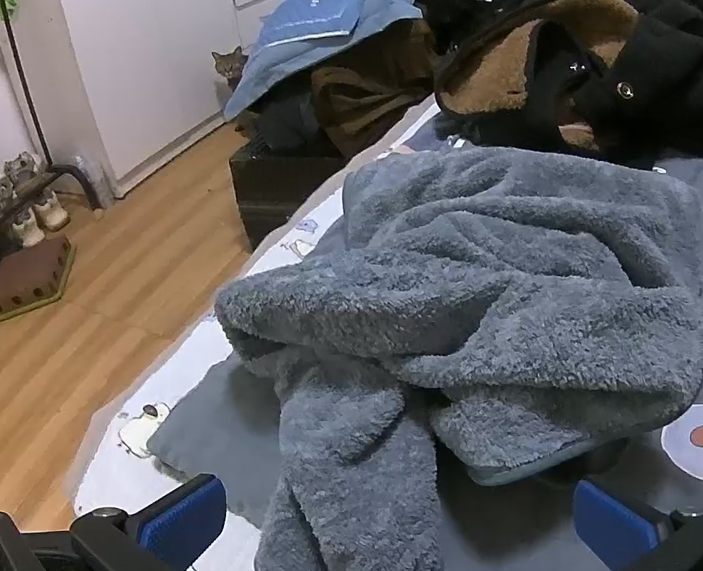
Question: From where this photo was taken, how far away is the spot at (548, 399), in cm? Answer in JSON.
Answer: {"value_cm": 26}

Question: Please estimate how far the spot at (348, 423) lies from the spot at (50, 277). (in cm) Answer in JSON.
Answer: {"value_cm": 135}

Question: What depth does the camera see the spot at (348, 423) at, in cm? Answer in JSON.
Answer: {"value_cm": 30}

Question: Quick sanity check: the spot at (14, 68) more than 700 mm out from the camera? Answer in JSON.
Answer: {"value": true}

